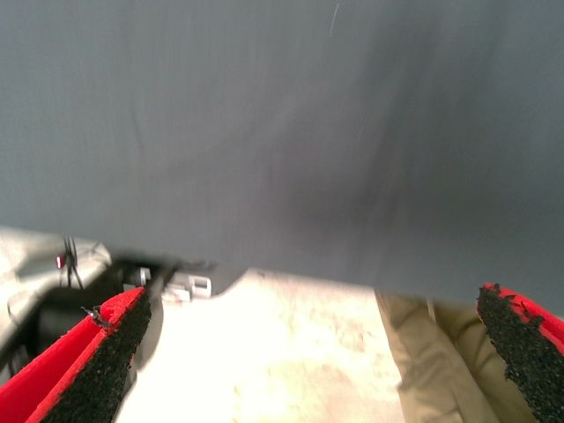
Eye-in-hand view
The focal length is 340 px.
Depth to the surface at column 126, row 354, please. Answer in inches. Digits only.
3.1
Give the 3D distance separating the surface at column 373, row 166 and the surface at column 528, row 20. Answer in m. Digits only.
0.095
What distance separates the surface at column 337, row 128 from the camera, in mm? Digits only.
182
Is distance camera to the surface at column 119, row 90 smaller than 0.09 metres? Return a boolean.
False
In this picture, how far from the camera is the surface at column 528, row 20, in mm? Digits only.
151
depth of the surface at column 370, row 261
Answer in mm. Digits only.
228
